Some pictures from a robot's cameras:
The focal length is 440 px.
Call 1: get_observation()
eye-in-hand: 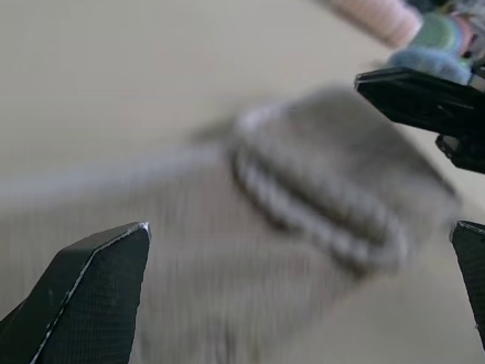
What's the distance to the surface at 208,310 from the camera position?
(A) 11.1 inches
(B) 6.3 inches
(B) 6.3 inches
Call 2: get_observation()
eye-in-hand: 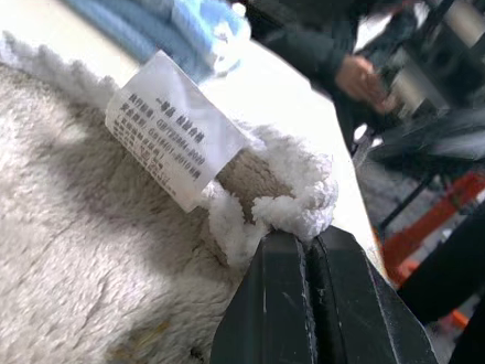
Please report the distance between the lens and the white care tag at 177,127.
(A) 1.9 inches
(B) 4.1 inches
(B) 4.1 inches
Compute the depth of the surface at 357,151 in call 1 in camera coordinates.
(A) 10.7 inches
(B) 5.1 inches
(A) 10.7 inches
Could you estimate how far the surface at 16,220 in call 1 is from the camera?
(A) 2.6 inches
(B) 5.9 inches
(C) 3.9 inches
(B) 5.9 inches
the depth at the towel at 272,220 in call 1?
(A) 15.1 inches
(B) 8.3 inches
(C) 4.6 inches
(B) 8.3 inches
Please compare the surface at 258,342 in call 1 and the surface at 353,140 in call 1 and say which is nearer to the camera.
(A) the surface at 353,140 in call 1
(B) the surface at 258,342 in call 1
(B) the surface at 258,342 in call 1
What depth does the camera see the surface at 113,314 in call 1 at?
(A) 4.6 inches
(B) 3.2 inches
(B) 3.2 inches
